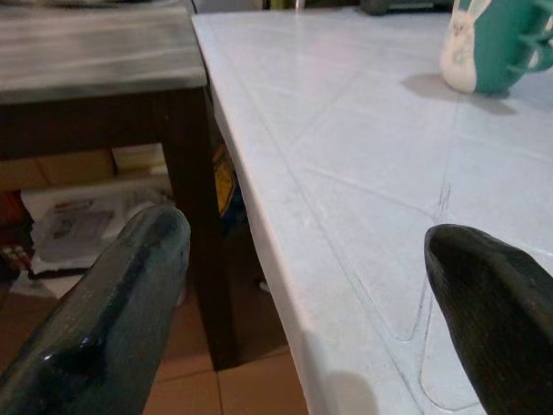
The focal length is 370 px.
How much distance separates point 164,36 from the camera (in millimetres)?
541

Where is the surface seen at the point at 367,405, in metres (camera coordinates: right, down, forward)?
(0.031, 0.068, 0.127)

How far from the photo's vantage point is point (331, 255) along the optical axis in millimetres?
185

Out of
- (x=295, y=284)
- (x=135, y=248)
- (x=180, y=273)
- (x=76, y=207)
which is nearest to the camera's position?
(x=135, y=248)

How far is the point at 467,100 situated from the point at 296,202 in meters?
0.23

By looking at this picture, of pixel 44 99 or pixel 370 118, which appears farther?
pixel 44 99

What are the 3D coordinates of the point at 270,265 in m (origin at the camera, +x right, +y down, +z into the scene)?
(-0.003, 0.031, 0.204)

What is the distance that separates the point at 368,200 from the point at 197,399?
789mm

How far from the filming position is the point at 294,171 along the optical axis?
24.8 centimetres

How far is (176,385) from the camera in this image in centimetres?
86.2

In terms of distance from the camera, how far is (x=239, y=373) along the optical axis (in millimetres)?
882

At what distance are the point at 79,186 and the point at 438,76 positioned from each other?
0.89 metres

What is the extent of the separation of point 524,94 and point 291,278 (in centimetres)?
32.5

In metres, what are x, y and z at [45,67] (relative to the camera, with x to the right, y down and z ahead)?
(-0.266, -0.161, 0.434)

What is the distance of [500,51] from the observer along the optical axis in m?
0.32

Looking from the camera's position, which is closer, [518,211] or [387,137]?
[518,211]

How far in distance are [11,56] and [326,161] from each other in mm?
446

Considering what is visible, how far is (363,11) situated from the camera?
68.9cm

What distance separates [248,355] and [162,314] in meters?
0.90

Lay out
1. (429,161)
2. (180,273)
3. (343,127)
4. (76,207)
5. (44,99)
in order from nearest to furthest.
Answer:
(180,273) < (429,161) < (343,127) < (44,99) < (76,207)

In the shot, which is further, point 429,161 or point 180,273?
point 429,161

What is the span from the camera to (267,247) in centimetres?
20.9

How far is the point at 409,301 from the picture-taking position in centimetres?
16.2
